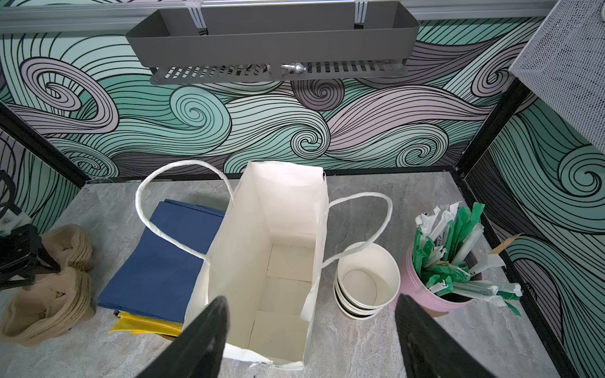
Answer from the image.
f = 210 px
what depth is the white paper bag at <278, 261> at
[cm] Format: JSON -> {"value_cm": 48.8}
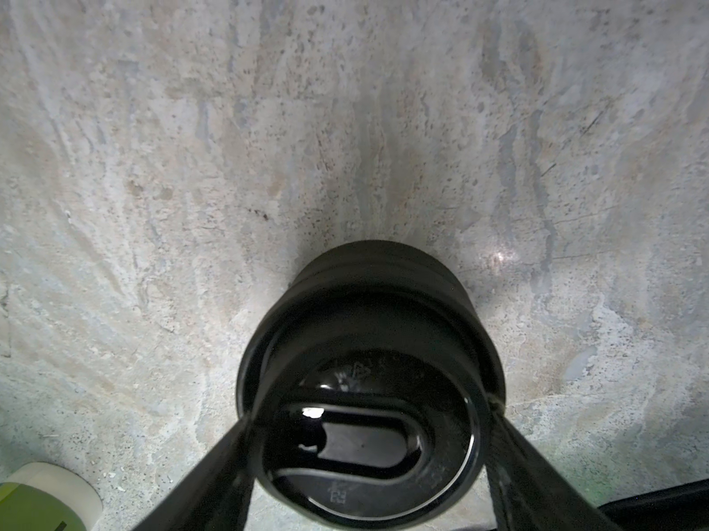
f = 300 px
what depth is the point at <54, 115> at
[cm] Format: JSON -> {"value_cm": 12.2}
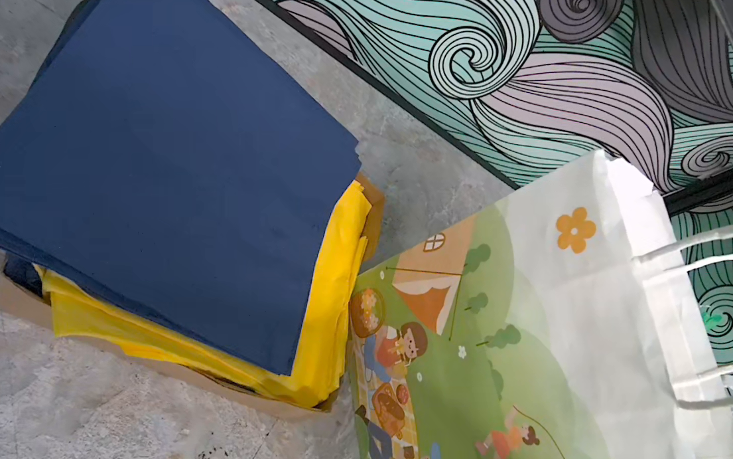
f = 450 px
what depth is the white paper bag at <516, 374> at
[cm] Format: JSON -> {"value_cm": 27.5}
